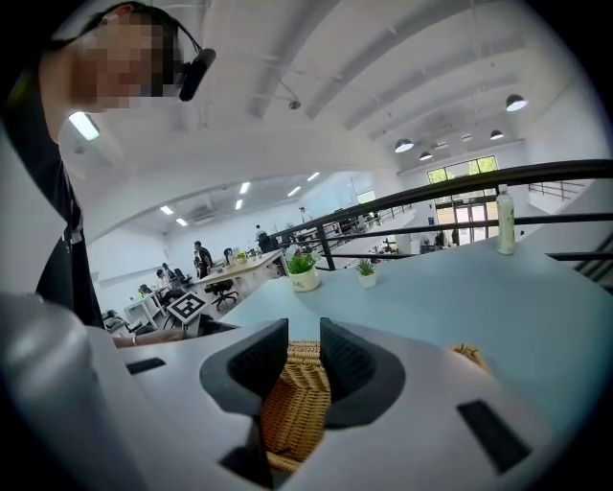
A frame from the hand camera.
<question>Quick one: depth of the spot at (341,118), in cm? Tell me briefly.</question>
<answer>Relative to the camera, the spot at (341,118) sits at a depth of 315.8 cm.</answer>
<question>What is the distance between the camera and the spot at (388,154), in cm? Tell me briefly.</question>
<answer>Seen from the camera, the spot at (388,154) lies at a depth of 466.5 cm.</answer>
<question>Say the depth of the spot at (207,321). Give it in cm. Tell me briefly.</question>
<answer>The spot at (207,321) appears at a camera distance of 21.3 cm.</answer>
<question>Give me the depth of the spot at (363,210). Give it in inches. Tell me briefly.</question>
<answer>In this image, the depth of the spot at (363,210) is roughly 37.8 in.</answer>
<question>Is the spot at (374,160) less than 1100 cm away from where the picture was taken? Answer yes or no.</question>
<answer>yes</answer>
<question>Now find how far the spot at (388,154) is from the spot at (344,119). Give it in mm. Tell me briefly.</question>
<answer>The spot at (388,154) lies at a distance from the spot at (344,119) of about 2612 mm.</answer>
